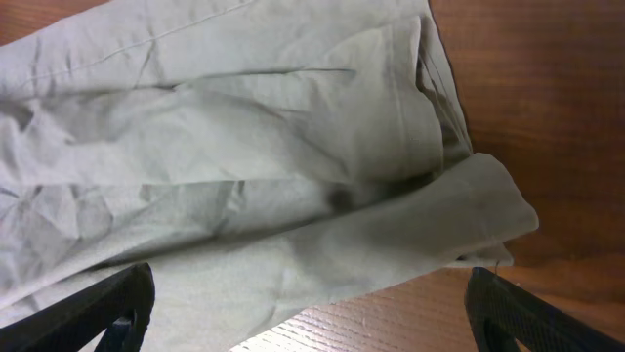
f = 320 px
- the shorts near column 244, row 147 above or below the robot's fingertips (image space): above
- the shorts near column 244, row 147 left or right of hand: left
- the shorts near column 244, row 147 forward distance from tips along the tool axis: 12.7 cm
